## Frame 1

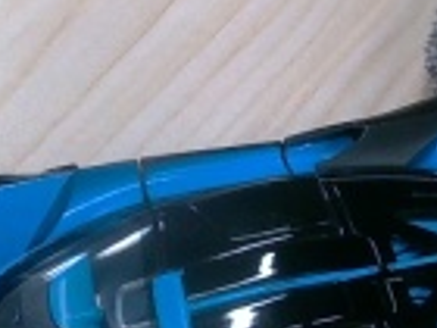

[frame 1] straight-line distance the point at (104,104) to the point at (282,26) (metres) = 0.05
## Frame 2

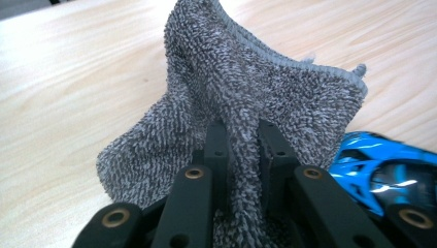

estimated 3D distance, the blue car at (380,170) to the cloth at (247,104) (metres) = 0.11
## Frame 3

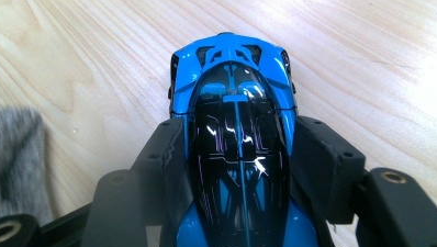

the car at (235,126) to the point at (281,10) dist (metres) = 0.13
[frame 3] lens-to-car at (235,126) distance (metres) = 0.10
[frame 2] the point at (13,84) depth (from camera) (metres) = 0.19
